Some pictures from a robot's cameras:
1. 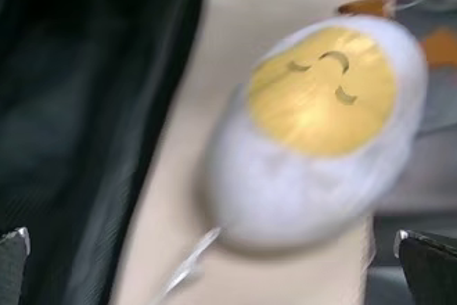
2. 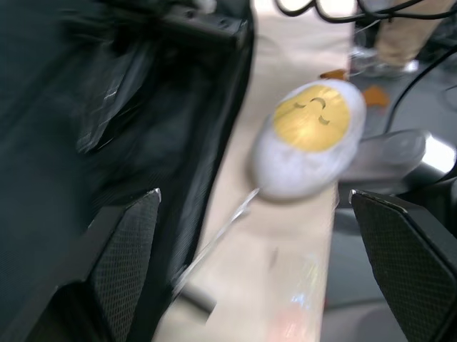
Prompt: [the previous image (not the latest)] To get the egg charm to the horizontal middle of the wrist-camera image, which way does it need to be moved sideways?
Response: Left

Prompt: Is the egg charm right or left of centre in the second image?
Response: Right

